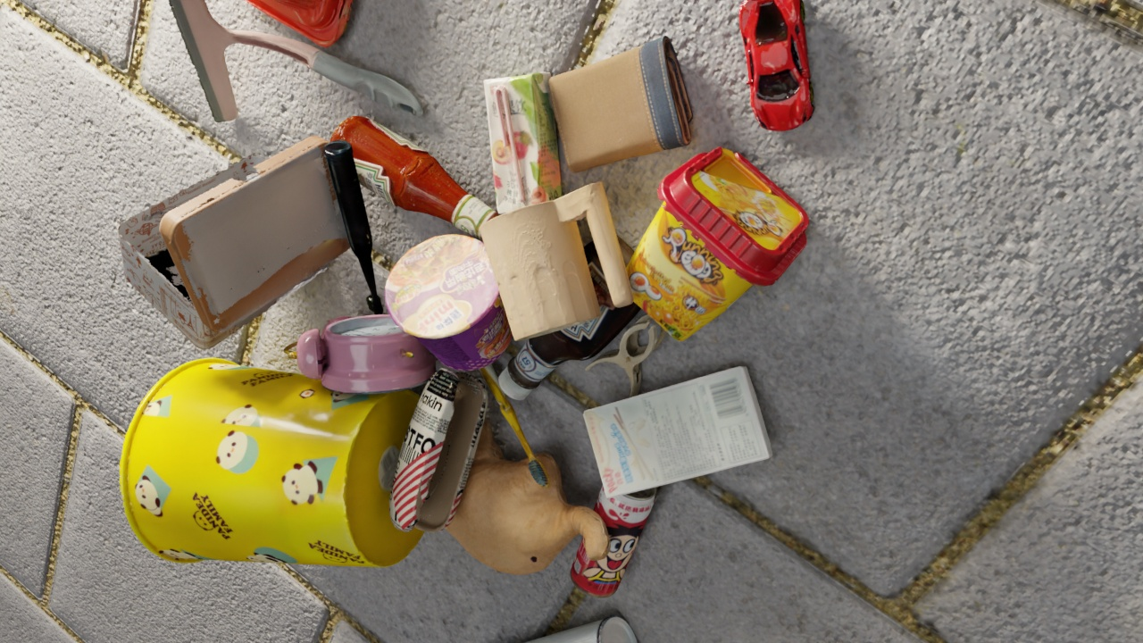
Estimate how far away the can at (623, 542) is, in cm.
82.5
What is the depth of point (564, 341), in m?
0.761
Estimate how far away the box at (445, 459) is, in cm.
82.1
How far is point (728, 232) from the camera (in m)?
0.614
